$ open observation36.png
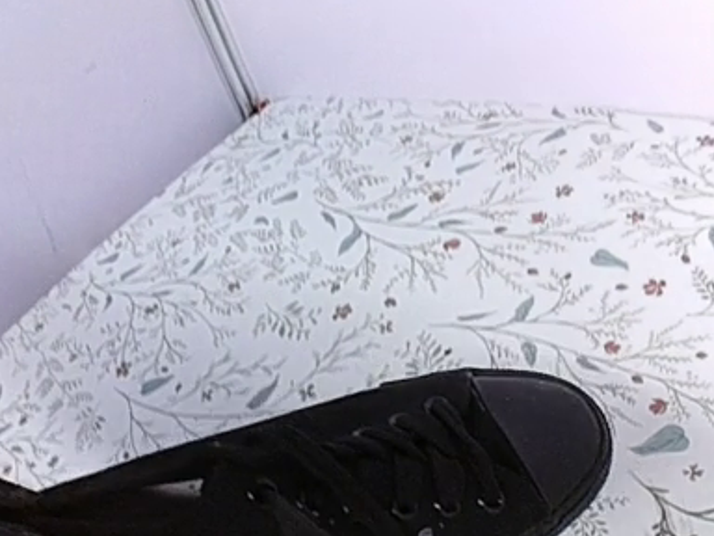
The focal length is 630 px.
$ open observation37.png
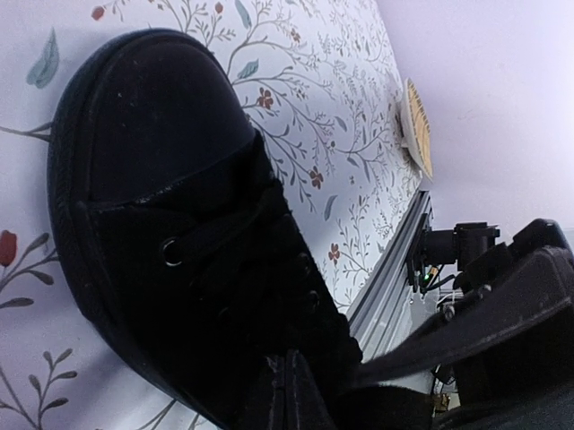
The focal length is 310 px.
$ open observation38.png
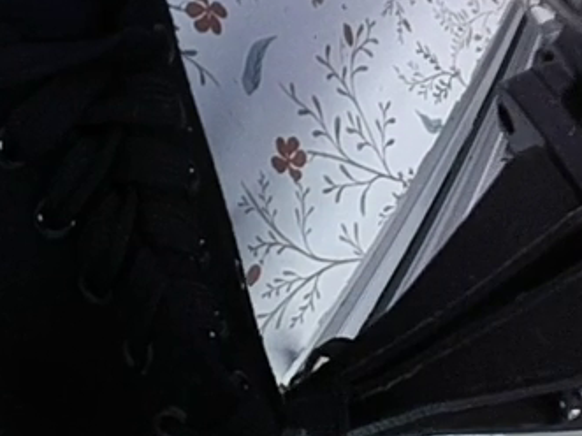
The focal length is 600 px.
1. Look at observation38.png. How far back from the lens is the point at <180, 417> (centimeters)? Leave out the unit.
11.0
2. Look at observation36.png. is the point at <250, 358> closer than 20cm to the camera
Nope
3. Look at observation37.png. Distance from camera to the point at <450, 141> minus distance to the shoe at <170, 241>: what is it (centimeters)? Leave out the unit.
53.0
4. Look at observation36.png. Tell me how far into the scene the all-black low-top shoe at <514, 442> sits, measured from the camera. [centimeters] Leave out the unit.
23.2
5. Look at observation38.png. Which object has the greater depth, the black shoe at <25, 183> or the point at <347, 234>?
point at <347, 234>
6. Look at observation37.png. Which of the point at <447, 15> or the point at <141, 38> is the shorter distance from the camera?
point at <141, 38>
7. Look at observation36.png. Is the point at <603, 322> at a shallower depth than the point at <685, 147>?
Yep
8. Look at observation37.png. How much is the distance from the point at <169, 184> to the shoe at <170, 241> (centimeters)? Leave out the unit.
1.6
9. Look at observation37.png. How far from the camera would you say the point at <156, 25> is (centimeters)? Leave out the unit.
12.1
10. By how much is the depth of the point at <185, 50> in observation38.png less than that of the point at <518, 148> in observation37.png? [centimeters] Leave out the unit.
33.8
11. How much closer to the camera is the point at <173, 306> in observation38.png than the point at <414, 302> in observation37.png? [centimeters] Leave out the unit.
36.3
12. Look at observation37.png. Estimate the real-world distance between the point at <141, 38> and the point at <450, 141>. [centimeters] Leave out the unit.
69.1
